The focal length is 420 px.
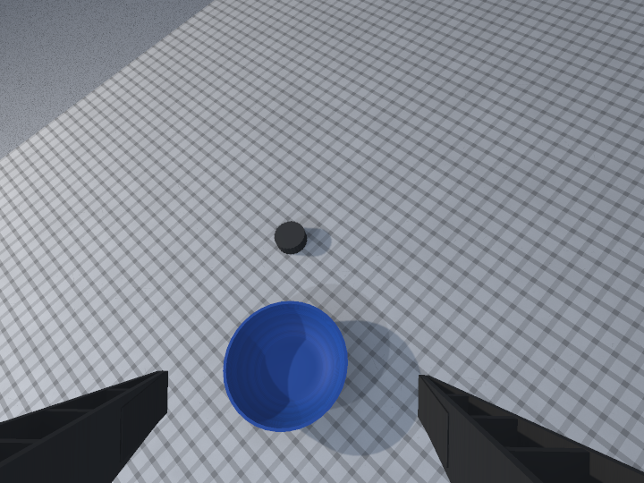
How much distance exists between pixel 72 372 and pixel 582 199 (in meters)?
0.592

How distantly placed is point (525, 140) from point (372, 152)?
0.183m

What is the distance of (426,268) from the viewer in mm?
449

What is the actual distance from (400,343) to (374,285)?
6.7 centimetres

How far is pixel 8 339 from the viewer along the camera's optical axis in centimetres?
49.6

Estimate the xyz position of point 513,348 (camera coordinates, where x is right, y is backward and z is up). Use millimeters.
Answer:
(183, -397, -102)

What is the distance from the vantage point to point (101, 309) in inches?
19.43

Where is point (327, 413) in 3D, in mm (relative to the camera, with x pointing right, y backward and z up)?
(6, -398, -164)

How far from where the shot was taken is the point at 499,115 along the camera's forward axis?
0.527 m

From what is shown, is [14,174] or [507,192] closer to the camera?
[507,192]

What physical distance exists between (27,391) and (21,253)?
191 mm

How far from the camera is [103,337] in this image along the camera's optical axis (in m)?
0.476

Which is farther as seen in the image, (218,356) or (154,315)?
(154,315)

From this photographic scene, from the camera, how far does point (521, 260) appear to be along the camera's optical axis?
43.6cm

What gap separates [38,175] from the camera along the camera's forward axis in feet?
2.026

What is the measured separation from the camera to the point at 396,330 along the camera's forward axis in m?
0.424

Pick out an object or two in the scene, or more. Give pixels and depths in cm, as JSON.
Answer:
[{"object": "cap", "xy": [291, 237], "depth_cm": 47.8}, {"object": "bowl", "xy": [285, 366], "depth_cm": 42.2}]
